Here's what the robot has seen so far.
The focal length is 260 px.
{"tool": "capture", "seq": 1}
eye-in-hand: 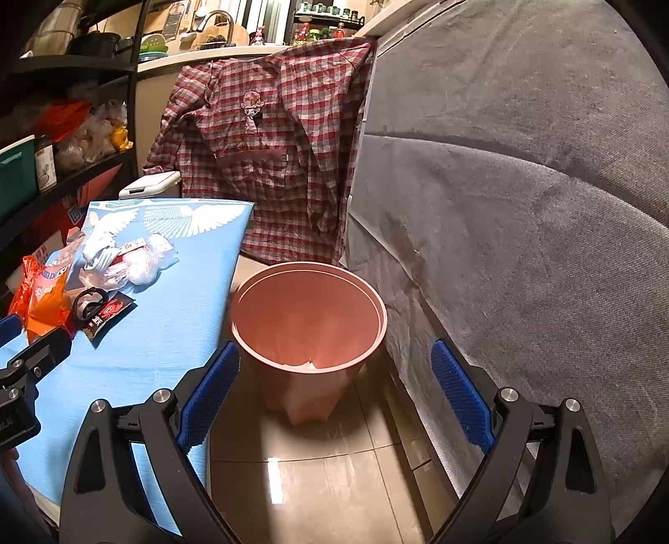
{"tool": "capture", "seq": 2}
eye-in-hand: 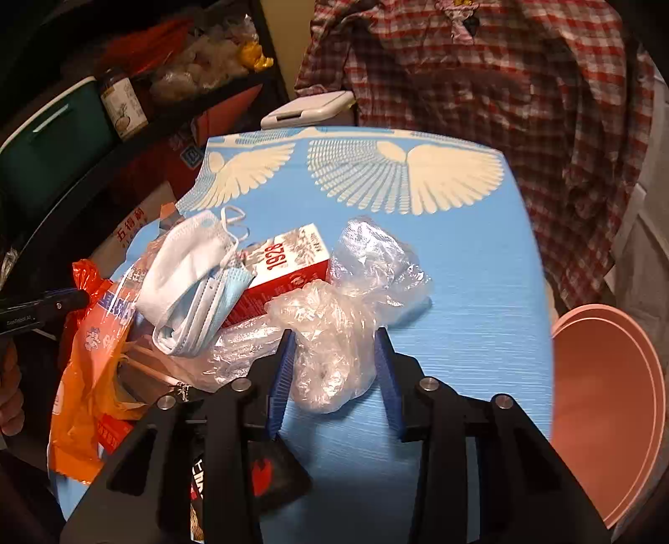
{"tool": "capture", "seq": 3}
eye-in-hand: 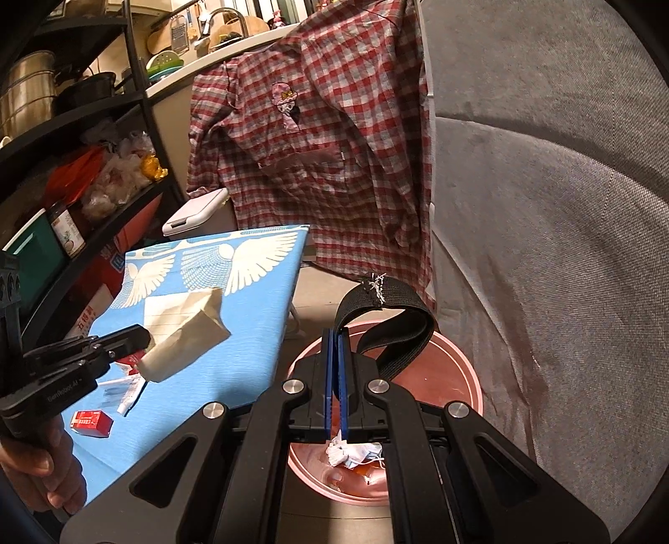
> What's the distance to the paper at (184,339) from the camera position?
Around 16.0 centimeters.
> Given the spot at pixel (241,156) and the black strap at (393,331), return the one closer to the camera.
The black strap at (393,331).
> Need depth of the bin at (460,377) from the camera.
Around 28.3 centimeters.
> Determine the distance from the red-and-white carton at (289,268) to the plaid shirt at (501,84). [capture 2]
Around 52.9 centimeters.
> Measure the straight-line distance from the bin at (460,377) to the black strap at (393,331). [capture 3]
Around 22.2 centimeters.
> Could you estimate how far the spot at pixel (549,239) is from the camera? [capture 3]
Around 12.6 centimeters.
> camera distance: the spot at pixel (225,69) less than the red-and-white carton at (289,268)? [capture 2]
No.
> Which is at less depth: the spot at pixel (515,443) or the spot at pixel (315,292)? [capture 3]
The spot at pixel (515,443).
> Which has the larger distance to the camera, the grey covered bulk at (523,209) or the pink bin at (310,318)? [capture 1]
The pink bin.
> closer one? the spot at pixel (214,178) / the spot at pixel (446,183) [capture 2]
The spot at pixel (446,183).
